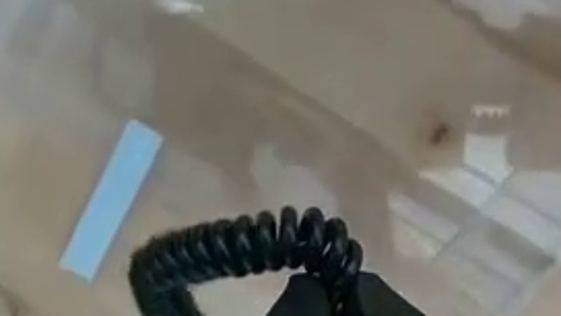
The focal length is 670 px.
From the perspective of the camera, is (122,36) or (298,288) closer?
(298,288)

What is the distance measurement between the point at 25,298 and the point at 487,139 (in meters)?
0.12

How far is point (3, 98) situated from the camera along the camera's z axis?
161 mm

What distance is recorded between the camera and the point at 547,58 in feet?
0.47

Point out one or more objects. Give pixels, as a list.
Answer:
- black spring keychain (225, 259)

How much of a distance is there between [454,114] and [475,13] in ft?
0.07

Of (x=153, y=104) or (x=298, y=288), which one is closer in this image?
(x=298, y=288)

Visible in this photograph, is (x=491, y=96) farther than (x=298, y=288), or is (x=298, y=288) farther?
(x=491, y=96)

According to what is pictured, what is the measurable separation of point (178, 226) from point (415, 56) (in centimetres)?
6.9

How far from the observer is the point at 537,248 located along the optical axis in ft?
0.51

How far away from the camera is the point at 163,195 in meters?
0.16

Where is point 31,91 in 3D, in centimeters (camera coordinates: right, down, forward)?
(-5.8, -1.5, 15.9)

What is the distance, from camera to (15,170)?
16.6cm

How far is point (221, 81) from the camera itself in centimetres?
15.3

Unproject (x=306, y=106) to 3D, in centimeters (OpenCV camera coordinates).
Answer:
(0.6, -1.1, 15.2)

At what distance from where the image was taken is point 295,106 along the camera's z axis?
152 mm

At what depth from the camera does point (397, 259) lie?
0.525 ft

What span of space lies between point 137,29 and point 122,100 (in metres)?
0.02
